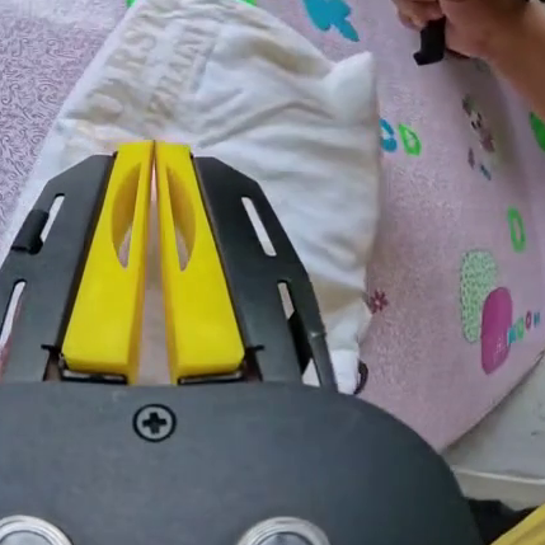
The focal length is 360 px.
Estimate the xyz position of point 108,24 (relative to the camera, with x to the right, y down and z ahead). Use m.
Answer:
(-0.098, -0.151, 0.168)

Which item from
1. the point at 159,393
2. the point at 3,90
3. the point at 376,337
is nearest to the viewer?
the point at 159,393

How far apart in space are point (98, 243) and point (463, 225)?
0.422m

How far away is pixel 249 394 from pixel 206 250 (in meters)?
0.039

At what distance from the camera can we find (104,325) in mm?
69

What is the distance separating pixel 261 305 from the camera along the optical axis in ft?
0.265

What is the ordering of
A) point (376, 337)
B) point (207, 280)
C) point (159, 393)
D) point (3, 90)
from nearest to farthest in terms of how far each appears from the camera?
point (159, 393) → point (207, 280) → point (3, 90) → point (376, 337)

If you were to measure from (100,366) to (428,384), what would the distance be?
1.128ft

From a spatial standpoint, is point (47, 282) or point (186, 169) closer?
point (47, 282)

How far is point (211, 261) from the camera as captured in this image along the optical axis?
8.5 centimetres

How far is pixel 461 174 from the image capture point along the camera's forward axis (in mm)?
420

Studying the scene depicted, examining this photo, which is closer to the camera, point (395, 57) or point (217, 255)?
point (217, 255)

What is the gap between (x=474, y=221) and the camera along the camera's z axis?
426mm

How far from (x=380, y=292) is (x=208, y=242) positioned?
23.6cm

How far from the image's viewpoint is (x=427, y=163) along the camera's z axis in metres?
0.369

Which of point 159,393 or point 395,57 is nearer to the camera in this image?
point 159,393

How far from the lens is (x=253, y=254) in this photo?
89 millimetres

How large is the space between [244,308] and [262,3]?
0.285 m

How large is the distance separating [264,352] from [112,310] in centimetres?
3.2

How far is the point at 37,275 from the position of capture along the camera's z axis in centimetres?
6.9

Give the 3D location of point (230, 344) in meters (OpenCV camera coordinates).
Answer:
(-0.008, 0.015, 0.074)

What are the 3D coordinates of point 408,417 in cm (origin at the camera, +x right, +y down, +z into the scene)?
(12.6, 13.5, 32.0)

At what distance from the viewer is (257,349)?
7.5cm
